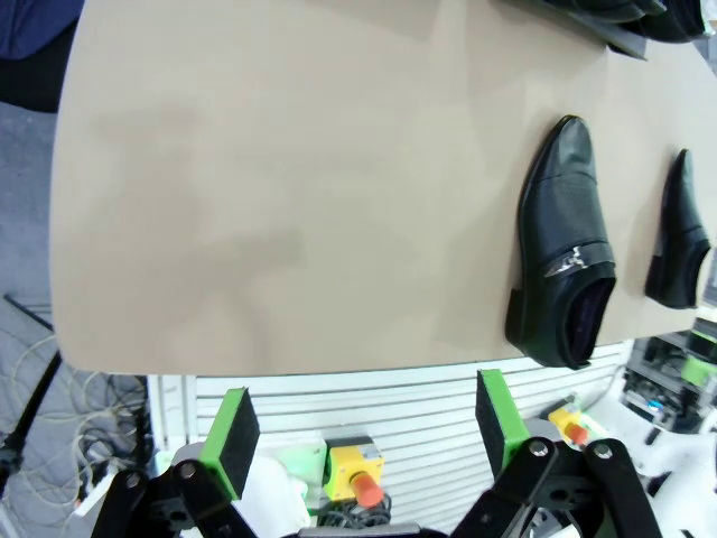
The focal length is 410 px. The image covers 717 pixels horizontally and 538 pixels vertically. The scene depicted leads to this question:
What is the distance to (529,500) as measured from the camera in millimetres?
76

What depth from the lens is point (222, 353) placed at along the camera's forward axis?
0.322 m

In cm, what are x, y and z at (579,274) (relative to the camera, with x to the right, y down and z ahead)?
(21.3, -0.2, 35.7)

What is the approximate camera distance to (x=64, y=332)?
260mm

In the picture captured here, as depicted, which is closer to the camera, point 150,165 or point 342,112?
point 150,165

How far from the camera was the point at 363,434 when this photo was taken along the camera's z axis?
0.591 metres

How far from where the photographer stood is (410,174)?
0.343 metres

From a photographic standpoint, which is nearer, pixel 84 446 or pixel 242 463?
pixel 242 463

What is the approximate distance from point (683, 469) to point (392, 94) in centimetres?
87.6

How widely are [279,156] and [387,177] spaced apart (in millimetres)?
94

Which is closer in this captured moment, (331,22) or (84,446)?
(331,22)

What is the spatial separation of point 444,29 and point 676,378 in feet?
9.042

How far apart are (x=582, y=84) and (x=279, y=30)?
13.99 inches

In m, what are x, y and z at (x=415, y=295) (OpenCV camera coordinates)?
(0.051, 0.018, 0.382)

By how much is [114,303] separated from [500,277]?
0.371 m

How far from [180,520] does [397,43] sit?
348 mm

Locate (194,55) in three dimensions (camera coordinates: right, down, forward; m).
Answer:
(-0.121, -0.160, 0.246)

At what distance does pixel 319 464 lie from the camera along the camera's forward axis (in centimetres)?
56.1

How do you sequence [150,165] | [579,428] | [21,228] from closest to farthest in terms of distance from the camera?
1. [150,165]
2. [579,428]
3. [21,228]

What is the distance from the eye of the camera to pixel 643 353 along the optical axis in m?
2.172

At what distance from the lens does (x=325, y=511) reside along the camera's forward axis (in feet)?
1.909

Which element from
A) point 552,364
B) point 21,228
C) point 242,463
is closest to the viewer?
point 242,463

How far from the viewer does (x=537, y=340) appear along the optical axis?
0.401m
